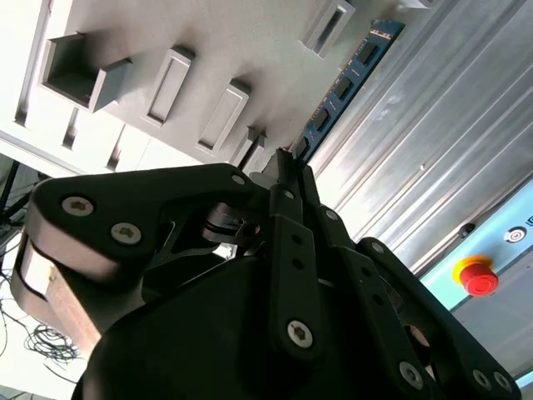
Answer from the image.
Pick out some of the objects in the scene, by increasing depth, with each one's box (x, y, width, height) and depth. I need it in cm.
1. red emergency stop button: [454, 256, 45, 41], 29.2 cm
2. black cable bundle: [24, 324, 56, 59], 155.8 cm

